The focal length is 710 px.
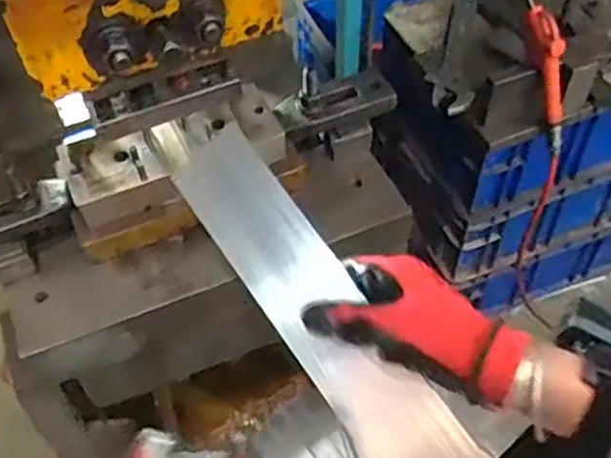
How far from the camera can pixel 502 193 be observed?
3.483 feet

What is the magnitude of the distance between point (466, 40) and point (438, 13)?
0.109 meters

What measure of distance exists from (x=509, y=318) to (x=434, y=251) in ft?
0.715

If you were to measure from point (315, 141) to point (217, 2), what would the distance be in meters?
0.258

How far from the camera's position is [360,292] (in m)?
0.459

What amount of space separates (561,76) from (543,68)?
0.026m

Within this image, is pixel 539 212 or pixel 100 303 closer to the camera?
pixel 100 303

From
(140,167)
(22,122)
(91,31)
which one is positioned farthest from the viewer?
(22,122)

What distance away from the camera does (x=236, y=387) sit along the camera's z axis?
116.3 centimetres

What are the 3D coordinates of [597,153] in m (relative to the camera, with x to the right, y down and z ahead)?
(0.435, -0.111, 1.081)

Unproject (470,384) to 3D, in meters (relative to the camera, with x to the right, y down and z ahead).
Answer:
(0.096, 0.091, 0.412)

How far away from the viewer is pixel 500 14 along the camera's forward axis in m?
1.115

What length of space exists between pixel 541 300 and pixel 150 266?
903 mm

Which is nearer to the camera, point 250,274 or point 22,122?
point 250,274

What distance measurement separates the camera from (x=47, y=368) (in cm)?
61.9

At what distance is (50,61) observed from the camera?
43.7cm

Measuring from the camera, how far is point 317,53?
1.430 metres

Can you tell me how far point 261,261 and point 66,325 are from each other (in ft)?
0.719

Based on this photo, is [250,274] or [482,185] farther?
[482,185]

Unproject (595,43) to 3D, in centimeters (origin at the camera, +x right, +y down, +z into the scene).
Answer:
(39.4, -25.1, 99.4)

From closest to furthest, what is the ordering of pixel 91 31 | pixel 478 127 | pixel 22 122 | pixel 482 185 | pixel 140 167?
pixel 91 31 < pixel 140 167 < pixel 22 122 < pixel 478 127 < pixel 482 185

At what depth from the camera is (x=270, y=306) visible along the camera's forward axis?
0.479m

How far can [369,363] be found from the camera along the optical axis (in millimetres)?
451
